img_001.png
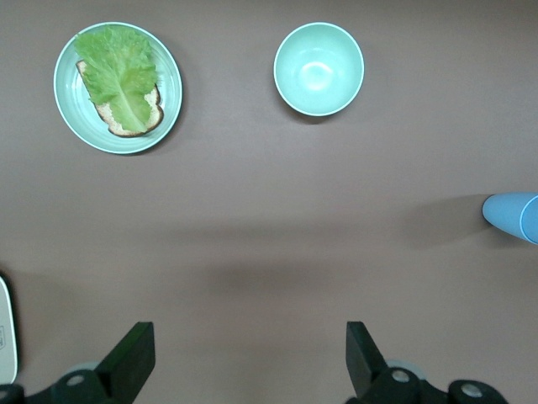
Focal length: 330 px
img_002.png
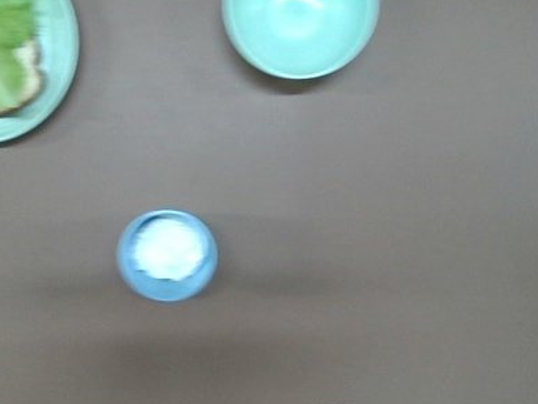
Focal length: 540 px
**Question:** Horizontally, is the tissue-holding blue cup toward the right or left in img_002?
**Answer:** Left

